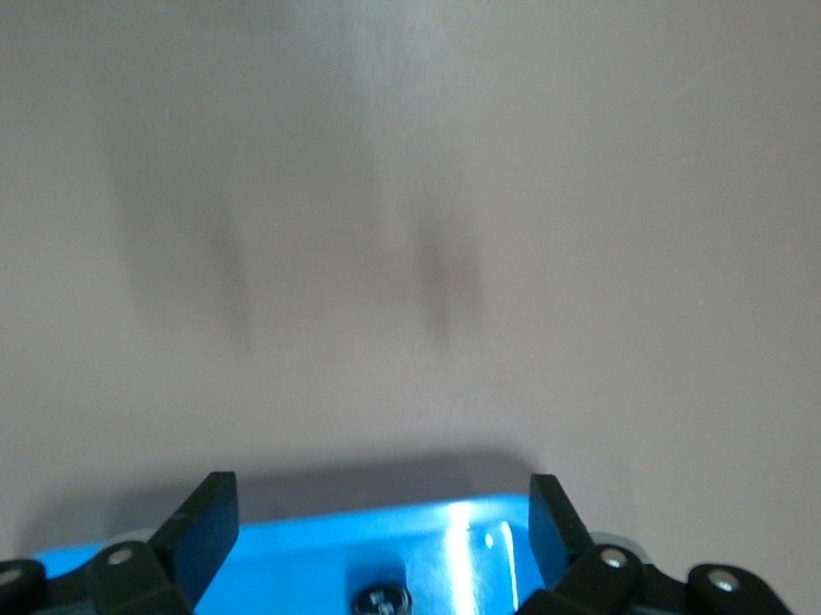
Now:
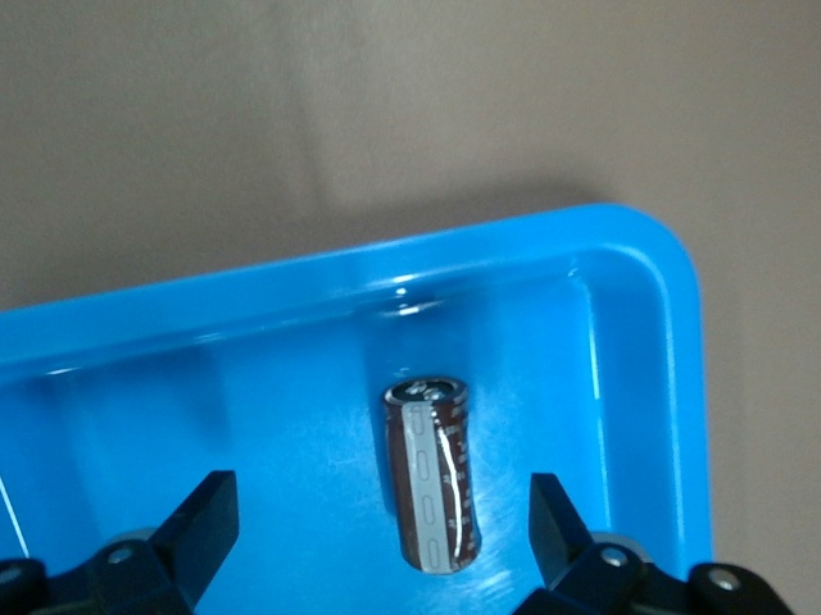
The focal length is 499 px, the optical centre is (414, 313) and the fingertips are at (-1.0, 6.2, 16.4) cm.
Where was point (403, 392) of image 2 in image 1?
[366, 600]
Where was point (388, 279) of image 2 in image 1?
[356, 536]
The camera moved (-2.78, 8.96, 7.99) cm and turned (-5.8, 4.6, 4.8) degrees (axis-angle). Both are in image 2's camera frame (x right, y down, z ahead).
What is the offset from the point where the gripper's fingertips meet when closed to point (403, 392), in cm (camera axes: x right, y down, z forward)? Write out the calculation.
Match in image 1: (366, 600)
Lens distortion: small
Corrected for the turn = (366, 600) rotated by (5.8, -4.6, -4.8) degrees = (350, 543)
Parallax in y = 543 - 392 = 151 px
Pixels from centre = 543 - 313 = 230 px
Depth = (focal length * move down - pixels from centre * move ahead) / parallax = (499 * 8.96 - 230 * 7.99) / 151 = (4471.04 - 1837.7) / 151 = 2633.34 / 151 = 17.4 cm
Right of the camera = (x - centre x) * depth / focal length = (403 - 414) * 17.4 / 499 = -0.4 cm
Down from the camera = (y - centre y) * depth / focal length = (392 - 313) * 17.4 / 499 = 2.8 cm
From the fingertips = (right, down, depth) - fingertips = (-0.4, 2.8, 17.4) - (-1.0, 6.2, 16.4) = (0.6, -3.4, 1.0) cm
Between the fingers? no
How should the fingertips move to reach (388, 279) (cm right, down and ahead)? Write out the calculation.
Match in image 1: (356, 536)
Lens distortion: small
Corrected for the turn = (356, 536) rotated by (5.8, -4.6, -4.8) degrees = (334, 485)
Parallax in y = 485 - 279 = 206 px
Pixels from centre = 485 - 313 = 172 px
Depth = (focal length * move down - pixels from centre * move ahead) / parallax = (499 * 8.96 - 172 * 7.99) / 206 = (4471.04 - 1374.28) / 206 = 3096.76 / 206 = 15.0 cm
Right of the camera = (x - centre x) * depth / focal length = (388 - 414) * 15.0 / 499 = -0.8 cm
Down from the camera = (y - centre y) * depth / focal length = (279 - 313) * 15.0 / 499 = -1.0 cm
From the fingertips = (right, down, depth) - fingertips = (-0.8, -1.0, 15.0) - (-1.0, 6.2, 16.4) = (0.2, -7.2, -1.4) cm
Between the fingers? no
